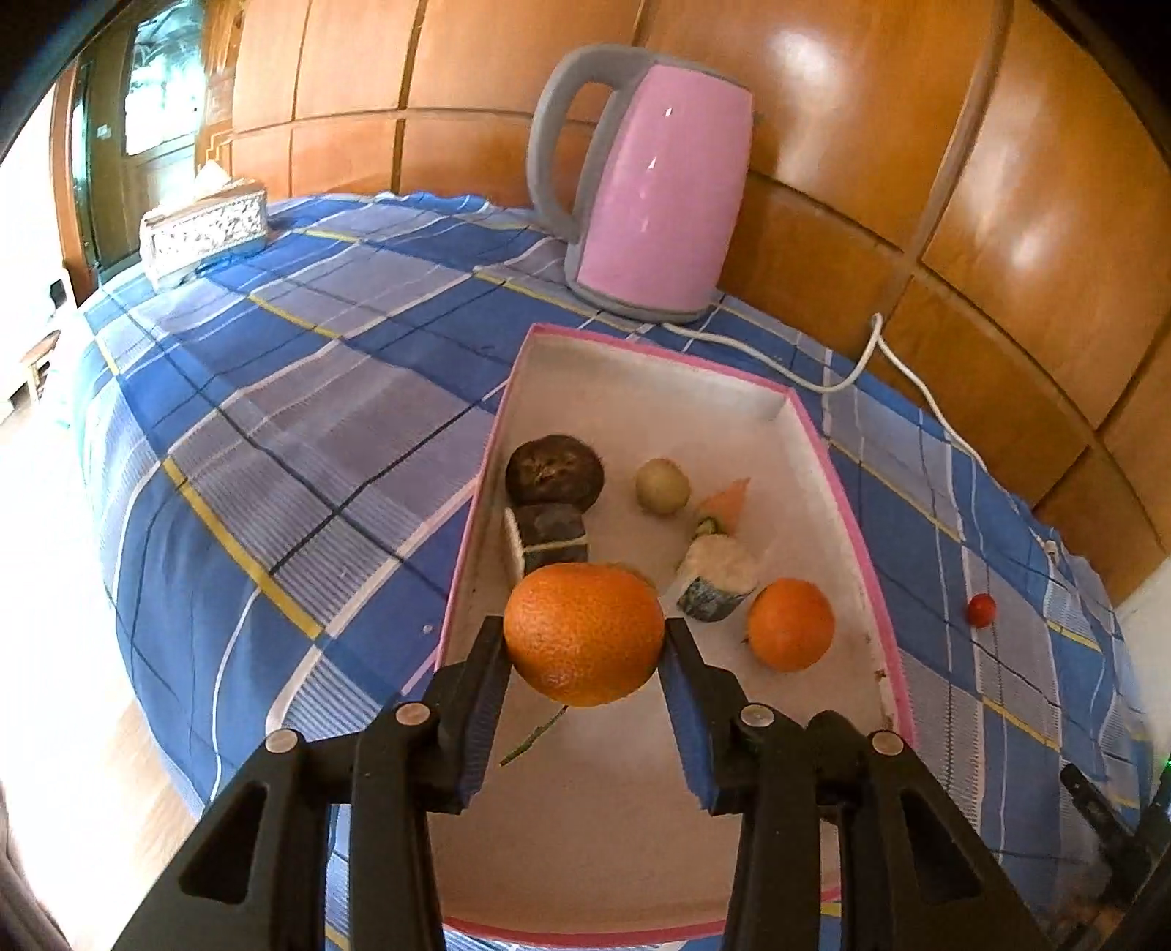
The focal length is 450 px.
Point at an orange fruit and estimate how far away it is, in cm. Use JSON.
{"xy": [583, 628], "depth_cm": 9.6}
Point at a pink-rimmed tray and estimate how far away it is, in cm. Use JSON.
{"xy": [583, 843], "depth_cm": 11.7}
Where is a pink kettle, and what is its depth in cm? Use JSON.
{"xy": [660, 189], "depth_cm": 27.8}
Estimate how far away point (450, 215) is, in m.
0.495
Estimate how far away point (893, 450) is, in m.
0.338
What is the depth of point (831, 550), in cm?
21.6
